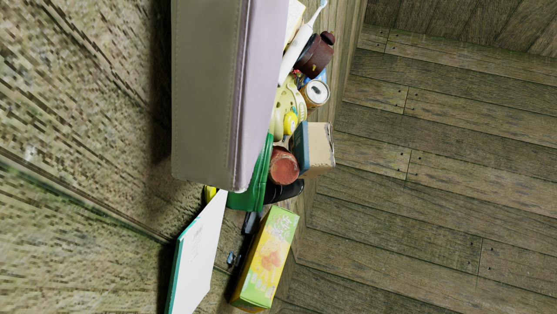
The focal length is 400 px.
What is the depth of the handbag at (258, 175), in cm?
63.7
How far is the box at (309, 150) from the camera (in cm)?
73.9
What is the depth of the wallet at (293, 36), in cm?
83.7
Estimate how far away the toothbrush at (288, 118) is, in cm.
108.0
